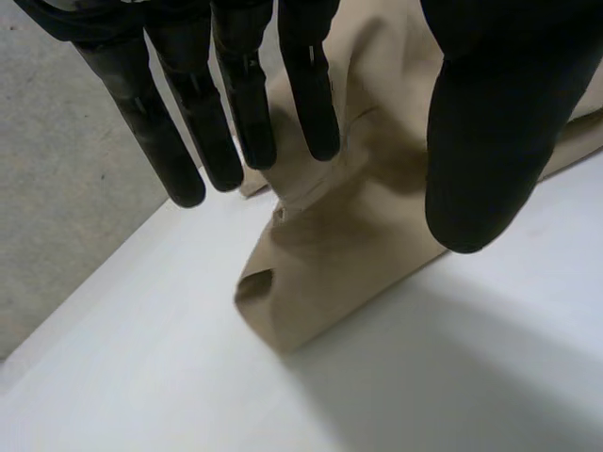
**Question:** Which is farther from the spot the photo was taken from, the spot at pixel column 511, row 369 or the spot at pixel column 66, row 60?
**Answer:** spot at pixel column 66, row 60

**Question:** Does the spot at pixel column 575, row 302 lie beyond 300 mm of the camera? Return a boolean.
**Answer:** false

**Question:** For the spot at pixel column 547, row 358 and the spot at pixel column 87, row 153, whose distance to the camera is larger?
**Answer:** spot at pixel column 87, row 153

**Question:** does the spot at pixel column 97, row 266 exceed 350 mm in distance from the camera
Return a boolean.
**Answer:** true

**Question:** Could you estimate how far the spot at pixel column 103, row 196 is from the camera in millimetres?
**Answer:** 614

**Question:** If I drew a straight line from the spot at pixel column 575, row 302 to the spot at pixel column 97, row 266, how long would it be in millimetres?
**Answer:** 670

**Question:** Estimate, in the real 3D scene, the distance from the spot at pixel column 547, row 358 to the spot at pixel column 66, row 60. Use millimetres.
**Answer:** 681

